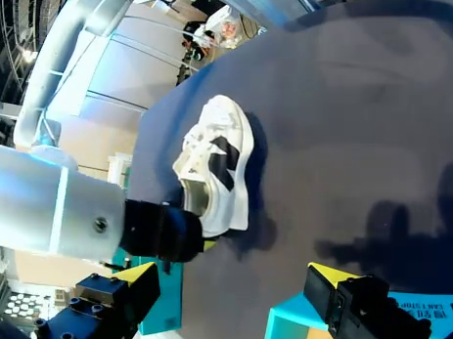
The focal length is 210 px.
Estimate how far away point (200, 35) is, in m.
2.109
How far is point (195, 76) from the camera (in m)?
0.725
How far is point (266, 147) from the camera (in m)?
0.432
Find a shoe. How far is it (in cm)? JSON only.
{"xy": [209, 168], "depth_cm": 33.7}
